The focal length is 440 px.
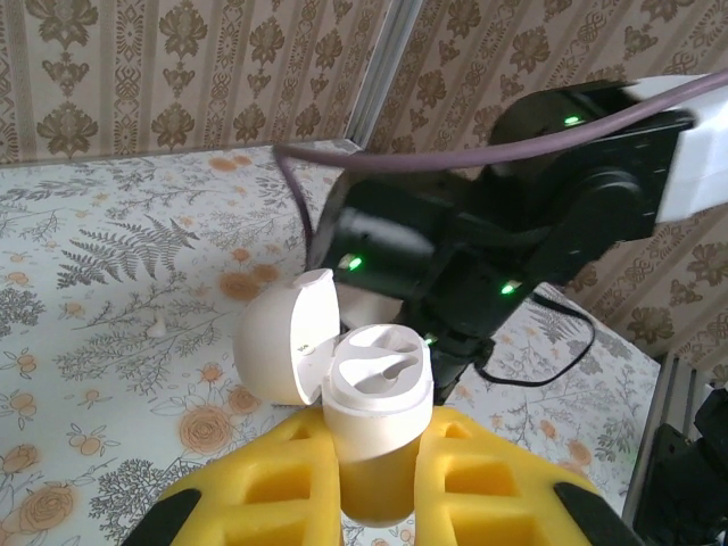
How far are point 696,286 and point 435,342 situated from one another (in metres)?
0.624

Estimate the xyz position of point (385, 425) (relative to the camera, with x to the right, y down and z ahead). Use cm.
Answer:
(0.3, 2.6, 7.4)

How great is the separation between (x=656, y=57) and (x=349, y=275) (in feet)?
2.210

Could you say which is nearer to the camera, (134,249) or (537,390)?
(134,249)

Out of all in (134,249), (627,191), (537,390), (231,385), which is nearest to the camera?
(627,191)

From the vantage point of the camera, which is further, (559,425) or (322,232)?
(559,425)

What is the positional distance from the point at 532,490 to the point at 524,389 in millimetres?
503

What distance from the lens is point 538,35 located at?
722mm

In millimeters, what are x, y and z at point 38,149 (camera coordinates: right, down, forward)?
(-408, -153, 542)

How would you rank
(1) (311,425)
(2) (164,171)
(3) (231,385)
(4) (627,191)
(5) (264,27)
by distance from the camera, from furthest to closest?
1. (5) (264,27)
2. (2) (164,171)
3. (3) (231,385)
4. (4) (627,191)
5. (1) (311,425)

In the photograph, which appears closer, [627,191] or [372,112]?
[627,191]

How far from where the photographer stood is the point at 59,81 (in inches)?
20.27

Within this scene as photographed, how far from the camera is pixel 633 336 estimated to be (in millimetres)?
756

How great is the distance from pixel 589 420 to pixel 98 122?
723mm

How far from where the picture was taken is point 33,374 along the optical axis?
0.331 meters

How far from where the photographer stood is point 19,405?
312 millimetres

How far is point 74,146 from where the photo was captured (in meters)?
0.571

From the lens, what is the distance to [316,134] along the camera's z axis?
3.002 ft

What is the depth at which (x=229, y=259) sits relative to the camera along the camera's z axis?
1.676 feet

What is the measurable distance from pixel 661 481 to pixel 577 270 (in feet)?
1.330

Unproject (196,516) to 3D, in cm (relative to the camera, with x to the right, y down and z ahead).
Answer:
(-2.2, 3.1, 5.6)

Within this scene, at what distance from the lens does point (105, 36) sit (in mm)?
520

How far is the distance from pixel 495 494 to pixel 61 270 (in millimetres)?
464
